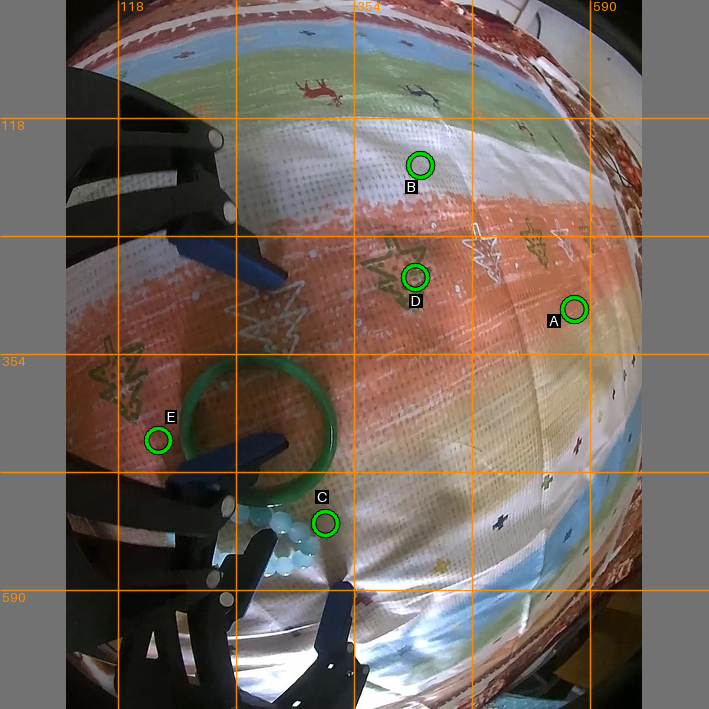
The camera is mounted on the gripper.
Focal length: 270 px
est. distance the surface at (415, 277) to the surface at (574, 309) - 17.4 cm
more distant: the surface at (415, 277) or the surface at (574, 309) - the surface at (574, 309)
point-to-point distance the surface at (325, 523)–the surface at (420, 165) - 21.4 cm
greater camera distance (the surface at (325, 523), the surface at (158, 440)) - the surface at (325, 523)
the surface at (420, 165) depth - 13.4 cm
